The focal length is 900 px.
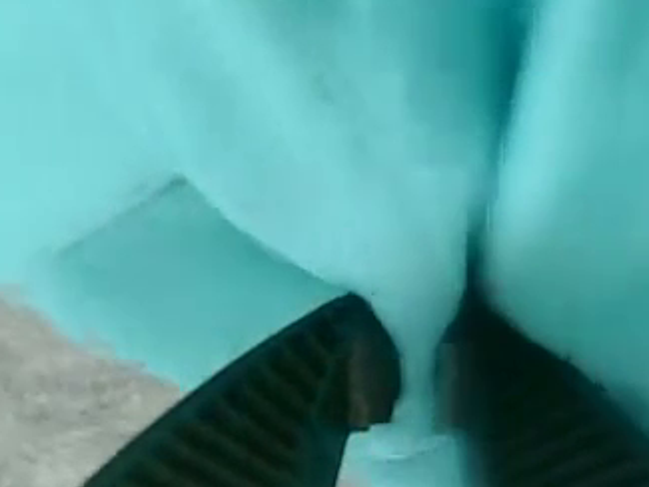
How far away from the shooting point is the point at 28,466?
0.550 ft

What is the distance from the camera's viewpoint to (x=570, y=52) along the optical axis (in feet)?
0.341

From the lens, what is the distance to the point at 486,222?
0.390 ft

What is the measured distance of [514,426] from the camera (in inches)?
4.07

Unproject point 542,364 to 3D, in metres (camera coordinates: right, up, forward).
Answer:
(0.028, -0.016, 0.114)

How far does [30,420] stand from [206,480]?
0.074 m

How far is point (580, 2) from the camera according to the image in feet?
0.333

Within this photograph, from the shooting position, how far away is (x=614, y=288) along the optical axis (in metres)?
0.120

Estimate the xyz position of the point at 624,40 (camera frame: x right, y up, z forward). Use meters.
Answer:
(0.036, 0.024, 0.103)

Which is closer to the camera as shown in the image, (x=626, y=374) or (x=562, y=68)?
(x=562, y=68)

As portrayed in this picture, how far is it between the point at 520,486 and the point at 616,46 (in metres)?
0.052

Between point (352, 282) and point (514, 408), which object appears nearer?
point (514, 408)

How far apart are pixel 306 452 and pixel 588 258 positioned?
0.149ft

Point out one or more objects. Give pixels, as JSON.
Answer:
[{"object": "teal shirt", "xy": [636, 48]}]

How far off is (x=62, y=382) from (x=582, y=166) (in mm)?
91

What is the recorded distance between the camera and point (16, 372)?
155 millimetres

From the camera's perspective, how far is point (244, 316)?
0.133 metres

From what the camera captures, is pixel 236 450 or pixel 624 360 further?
pixel 624 360
